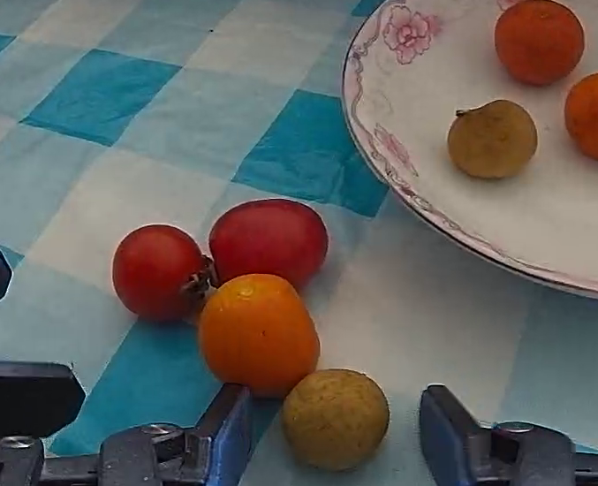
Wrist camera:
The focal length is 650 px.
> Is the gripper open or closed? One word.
Open
> The yellow-brown fruit @ [336, 418] vs the surface at [405, 83]: is the first one nearer the camera? True or false?
True
> Tell me the distance between the yellow-brown fruit @ [336, 418] and the surface at [166, 155]. Reply in plain English.
Straight line: 0.136 m.
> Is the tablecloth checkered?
Yes, it's checkered.
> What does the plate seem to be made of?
Glazed ceramic or porcelain
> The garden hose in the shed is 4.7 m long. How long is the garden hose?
The garden hose is 4.7 m long.
